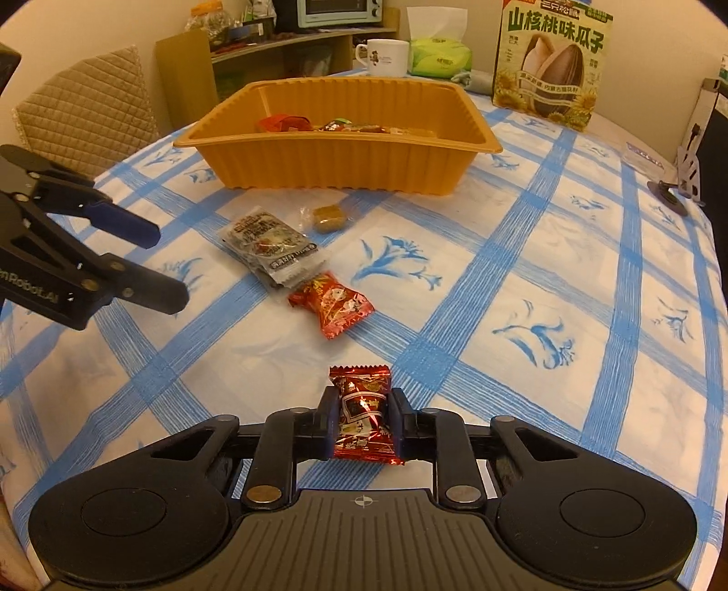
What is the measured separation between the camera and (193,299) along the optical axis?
8.39 inches

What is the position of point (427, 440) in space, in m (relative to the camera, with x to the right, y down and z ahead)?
(0.018, 0.035, 0.089)

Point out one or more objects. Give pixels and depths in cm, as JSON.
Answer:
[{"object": "table", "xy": [523, 255], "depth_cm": 24.3}]

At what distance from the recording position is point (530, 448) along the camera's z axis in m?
0.07

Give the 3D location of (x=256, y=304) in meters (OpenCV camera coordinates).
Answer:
(-0.068, -0.007, 0.211)

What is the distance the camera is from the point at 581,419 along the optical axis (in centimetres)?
16.2

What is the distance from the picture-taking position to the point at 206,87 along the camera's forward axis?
0.75 m

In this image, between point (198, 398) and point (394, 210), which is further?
point (394, 210)

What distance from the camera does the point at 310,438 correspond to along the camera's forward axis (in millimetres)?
86

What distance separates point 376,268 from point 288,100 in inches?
11.66

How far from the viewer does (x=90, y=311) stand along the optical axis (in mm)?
101

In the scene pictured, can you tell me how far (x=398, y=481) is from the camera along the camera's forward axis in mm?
147

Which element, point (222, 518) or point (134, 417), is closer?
point (222, 518)

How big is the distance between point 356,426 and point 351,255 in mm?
137

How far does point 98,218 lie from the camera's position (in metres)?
0.16

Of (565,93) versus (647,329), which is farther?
(565,93)

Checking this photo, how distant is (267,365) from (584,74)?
2.082 ft

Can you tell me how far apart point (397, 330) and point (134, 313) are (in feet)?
0.61
